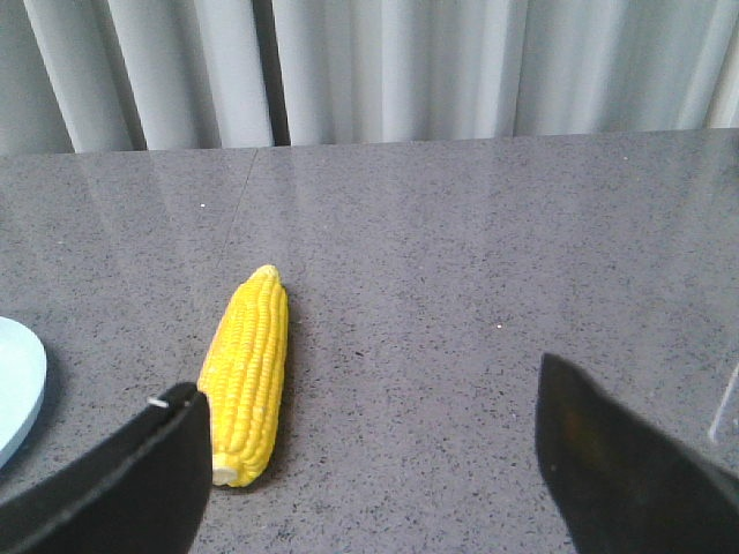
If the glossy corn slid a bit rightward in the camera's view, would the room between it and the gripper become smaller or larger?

smaller

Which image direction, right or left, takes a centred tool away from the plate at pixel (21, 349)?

right

